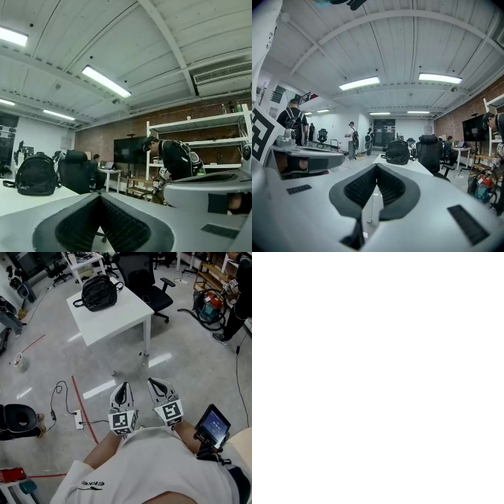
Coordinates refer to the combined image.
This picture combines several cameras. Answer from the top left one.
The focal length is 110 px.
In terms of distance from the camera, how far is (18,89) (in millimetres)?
2456

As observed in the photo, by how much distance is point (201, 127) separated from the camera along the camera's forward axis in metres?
2.60

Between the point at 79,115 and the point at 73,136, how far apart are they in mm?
1402

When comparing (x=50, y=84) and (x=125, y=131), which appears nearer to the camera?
(x=50, y=84)

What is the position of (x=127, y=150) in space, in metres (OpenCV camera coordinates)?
(0.045, 0.695, 3.237)

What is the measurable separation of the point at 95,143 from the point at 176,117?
125.05 inches

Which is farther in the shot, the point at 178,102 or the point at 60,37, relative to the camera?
the point at 178,102

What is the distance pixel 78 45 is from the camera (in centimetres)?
164.9

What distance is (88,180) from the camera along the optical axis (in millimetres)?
1442

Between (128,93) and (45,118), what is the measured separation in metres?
3.89

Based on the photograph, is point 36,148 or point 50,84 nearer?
point 50,84

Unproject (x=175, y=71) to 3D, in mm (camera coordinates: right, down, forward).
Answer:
(1003, -1075, 2224)

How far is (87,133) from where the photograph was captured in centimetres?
524.2

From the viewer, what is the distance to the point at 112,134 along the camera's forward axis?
4233mm

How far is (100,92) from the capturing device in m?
2.95

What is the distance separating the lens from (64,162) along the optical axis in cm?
128.2

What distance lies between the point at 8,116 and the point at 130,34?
5037 millimetres
